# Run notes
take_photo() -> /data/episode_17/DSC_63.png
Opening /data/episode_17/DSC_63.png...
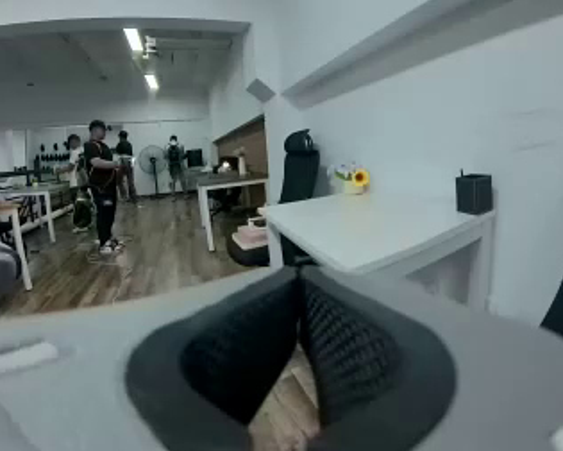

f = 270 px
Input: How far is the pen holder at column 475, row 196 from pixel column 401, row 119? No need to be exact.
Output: 0.5 meters
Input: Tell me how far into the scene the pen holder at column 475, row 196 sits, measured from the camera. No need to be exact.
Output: 0.7 meters
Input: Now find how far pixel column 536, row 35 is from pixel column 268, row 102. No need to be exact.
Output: 2.0 meters
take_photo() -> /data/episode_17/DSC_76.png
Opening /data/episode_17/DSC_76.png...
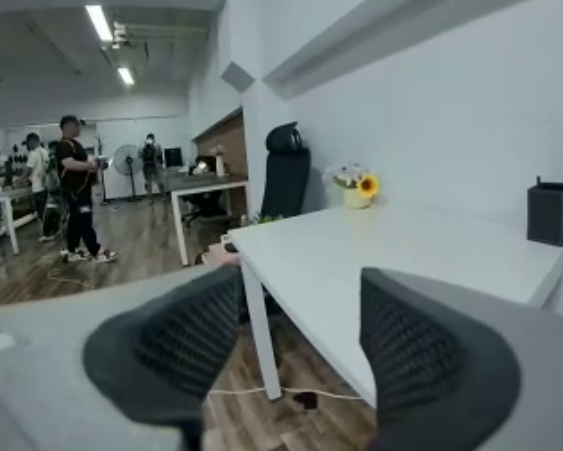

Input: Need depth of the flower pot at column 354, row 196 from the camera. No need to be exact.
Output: 1.0 meters
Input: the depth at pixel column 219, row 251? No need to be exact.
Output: 1.5 meters
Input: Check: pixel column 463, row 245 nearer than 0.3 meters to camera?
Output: no
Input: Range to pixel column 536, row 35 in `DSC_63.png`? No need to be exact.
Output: 0.4 meters
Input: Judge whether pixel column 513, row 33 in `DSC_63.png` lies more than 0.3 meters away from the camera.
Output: yes
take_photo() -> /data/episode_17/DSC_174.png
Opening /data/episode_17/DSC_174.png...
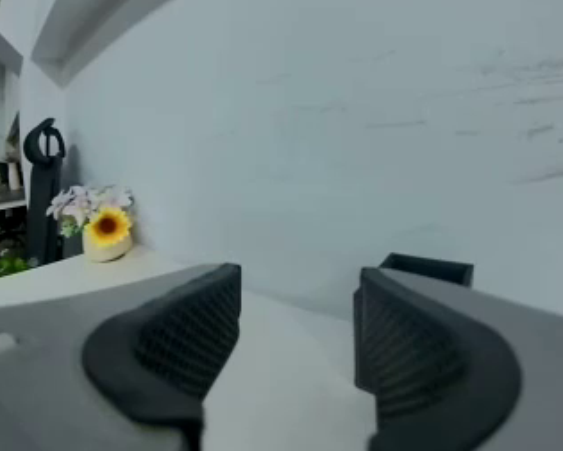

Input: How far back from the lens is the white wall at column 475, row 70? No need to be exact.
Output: 0.2 meters
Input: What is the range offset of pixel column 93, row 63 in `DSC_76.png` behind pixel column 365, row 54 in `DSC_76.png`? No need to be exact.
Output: 3.8 meters
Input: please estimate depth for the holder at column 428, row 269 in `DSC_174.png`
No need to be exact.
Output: 0.3 meters
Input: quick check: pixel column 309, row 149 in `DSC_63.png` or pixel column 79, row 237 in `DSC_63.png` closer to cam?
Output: pixel column 309, row 149 in `DSC_63.png`
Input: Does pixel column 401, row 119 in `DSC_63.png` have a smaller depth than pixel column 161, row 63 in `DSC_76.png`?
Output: yes
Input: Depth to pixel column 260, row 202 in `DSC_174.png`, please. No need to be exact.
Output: 0.4 meters
